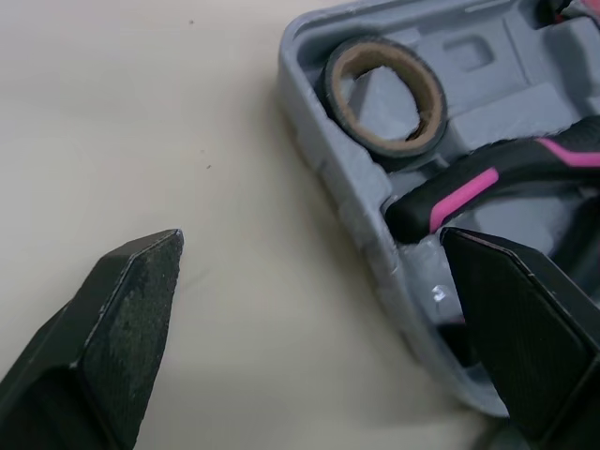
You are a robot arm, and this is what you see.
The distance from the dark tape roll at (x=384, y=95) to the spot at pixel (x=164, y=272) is 8.1 centimetres.
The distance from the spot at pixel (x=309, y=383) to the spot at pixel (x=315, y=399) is 0.4 centimetres.
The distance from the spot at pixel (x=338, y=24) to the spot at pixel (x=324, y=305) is 8.3 centimetres.
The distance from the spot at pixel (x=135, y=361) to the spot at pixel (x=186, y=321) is 2.5 centimetres.
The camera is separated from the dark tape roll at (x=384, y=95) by 11.0 centimetres.
